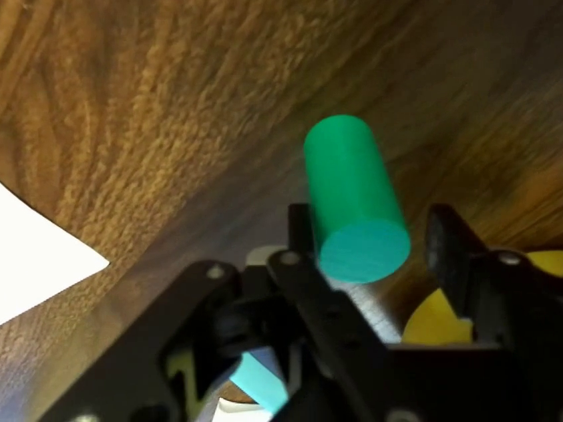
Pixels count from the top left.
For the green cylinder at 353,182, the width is 1.0 in.
